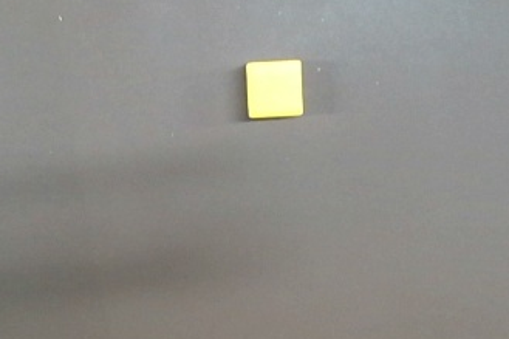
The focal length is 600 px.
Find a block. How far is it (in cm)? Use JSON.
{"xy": [273, 81], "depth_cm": 54.6}
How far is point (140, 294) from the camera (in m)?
0.633
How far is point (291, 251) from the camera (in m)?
0.621
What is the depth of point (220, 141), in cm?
59.8
